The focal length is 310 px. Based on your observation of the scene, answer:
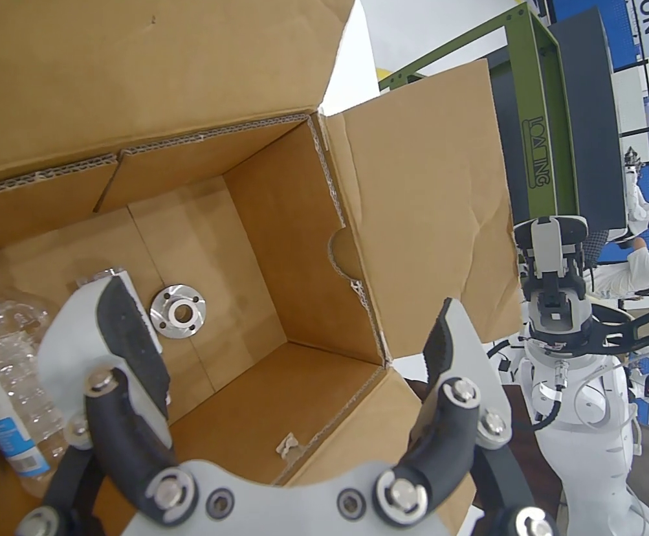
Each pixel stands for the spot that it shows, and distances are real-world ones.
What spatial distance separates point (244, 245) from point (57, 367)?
244 millimetres

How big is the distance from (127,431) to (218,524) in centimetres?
3.1

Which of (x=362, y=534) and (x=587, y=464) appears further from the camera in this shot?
(x=587, y=464)

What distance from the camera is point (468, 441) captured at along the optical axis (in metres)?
0.070

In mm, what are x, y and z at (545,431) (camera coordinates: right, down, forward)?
(288, 212, 405)

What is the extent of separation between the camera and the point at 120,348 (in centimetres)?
8.3

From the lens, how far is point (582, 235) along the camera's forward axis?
0.297 metres

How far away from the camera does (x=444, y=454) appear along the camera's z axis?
0.066 metres

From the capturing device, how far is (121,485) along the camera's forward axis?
0.057 metres

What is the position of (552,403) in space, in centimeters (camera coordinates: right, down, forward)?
(27.3, 16.2, 37.7)

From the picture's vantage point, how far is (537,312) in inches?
12.90

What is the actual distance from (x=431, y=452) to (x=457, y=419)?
1.1cm

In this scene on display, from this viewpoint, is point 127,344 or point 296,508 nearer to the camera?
point 296,508

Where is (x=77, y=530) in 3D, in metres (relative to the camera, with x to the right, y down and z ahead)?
(-0.055, 0.059, 0.057)

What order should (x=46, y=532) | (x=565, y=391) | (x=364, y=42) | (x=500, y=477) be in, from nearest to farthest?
1. (x=46, y=532)
2. (x=500, y=477)
3. (x=565, y=391)
4. (x=364, y=42)

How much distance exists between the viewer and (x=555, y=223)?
287mm

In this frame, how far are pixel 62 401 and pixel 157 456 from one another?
0.033 m

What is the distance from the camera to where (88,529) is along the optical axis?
0.060 meters

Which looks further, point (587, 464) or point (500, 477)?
point (587, 464)

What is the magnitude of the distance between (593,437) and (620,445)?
0.029 m

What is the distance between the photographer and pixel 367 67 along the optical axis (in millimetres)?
473

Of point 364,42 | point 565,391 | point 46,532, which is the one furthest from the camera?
point 364,42

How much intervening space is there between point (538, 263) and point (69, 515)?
36.1cm
